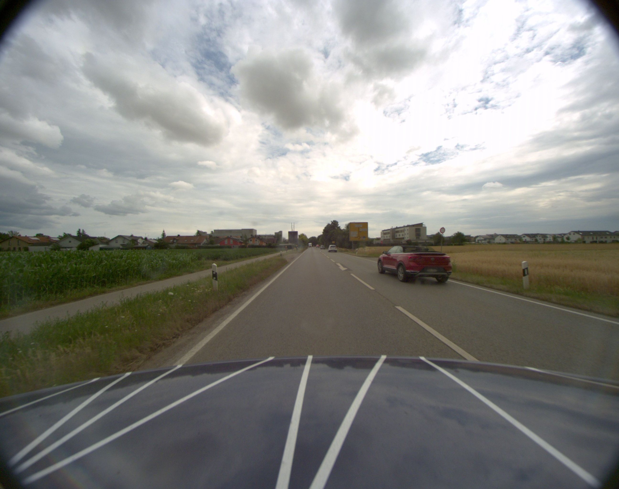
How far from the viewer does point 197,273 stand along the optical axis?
49.9ft

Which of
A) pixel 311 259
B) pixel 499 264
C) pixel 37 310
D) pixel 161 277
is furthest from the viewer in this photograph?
pixel 311 259

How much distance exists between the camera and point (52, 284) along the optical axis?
7.79m

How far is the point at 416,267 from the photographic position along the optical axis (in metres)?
7.38

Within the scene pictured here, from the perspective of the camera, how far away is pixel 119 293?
8969 mm

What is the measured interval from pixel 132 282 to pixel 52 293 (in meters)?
3.07

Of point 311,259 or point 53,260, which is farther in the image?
point 311,259

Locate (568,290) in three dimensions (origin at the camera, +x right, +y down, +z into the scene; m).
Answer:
(8.09, 1.38, 6.83)

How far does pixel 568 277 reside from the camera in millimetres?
7038

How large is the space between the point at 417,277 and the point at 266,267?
9.06 m

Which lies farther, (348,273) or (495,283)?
(348,273)

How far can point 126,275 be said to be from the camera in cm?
1087

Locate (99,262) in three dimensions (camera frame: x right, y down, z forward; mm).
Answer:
(-9941, 714, 10234)

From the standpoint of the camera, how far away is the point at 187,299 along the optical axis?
5.36 metres

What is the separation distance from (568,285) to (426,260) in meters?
4.55

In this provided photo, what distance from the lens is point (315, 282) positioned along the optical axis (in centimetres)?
953

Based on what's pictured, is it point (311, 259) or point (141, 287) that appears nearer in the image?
point (141, 287)

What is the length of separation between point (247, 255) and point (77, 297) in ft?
81.6

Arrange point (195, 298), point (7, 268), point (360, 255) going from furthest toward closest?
point (360, 255) > point (7, 268) > point (195, 298)

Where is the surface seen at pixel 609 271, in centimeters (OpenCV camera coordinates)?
(1035, 84, 754)

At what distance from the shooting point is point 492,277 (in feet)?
32.3

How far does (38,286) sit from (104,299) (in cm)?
181

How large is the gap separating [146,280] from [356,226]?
34.4 metres
